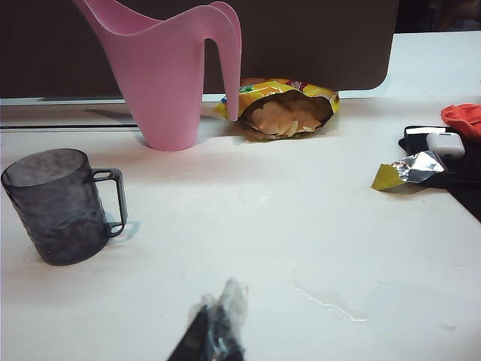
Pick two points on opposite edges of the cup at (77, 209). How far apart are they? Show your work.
Real span ≈ 11.8 cm
Opposite edges: (47, 151), (98, 250)
Apparent span = sqrt((98 - 47)^2 + (250 - 151)^2) = 111 px
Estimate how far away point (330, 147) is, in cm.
54.7
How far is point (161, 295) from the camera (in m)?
0.31
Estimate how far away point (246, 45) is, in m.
0.67
